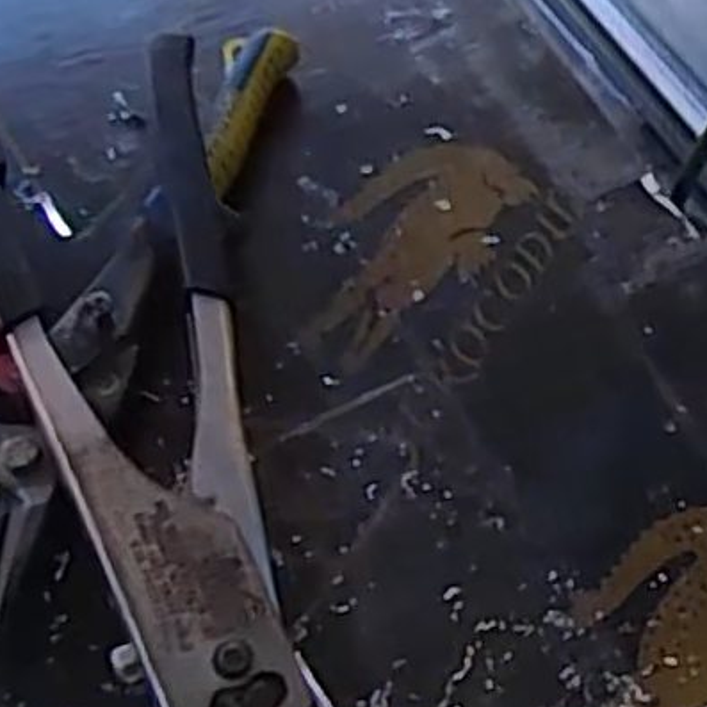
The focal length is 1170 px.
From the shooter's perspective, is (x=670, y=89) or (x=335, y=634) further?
(x=670, y=89)

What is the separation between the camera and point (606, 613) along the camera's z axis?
0.354 m

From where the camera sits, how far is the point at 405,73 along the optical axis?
469 millimetres

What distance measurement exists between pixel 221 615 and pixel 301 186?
180 mm

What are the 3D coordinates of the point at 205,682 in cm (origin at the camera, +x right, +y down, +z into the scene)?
(-3.9, 8.8, 31.1)

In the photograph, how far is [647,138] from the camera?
1.385 meters

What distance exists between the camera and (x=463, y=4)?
491 mm

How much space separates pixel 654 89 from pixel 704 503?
113.0 cm

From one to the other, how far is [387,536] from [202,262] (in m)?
0.116

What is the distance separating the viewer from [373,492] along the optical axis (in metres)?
0.374

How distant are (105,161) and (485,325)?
15.5 cm

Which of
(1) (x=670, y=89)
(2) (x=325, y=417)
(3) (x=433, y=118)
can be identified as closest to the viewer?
(2) (x=325, y=417)

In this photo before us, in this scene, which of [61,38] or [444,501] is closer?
[444,501]

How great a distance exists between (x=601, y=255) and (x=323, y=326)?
10.5 centimetres

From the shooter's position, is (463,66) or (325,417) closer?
(325,417)

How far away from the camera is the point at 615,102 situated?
141.8 centimetres

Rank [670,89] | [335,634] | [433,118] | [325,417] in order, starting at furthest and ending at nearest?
[670,89], [433,118], [325,417], [335,634]

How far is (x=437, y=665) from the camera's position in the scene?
34.6 cm

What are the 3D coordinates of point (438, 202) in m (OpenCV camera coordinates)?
(0.032, -0.056, 0.436)

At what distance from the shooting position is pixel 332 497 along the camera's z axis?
373 mm

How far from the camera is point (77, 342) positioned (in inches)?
15.05

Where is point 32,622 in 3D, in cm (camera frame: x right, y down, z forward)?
(-9.5, 8.0, 35.0)

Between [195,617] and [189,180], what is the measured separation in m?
0.161
